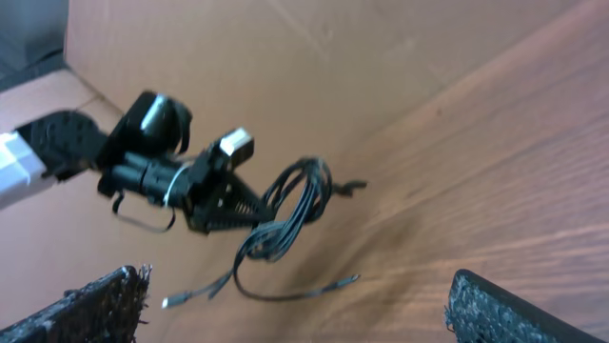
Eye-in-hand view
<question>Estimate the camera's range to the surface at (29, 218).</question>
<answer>I'd estimate 825mm.</answer>
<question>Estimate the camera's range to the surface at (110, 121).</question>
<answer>I'd estimate 1075mm.</answer>
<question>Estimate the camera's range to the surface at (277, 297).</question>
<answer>I'd estimate 527mm.</answer>
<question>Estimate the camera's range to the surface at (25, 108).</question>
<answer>I'd estimate 957mm.</answer>
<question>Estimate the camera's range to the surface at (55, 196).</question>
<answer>I'd estimate 881mm.</answer>
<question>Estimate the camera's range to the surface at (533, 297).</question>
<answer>I'd estimate 228mm.</answer>
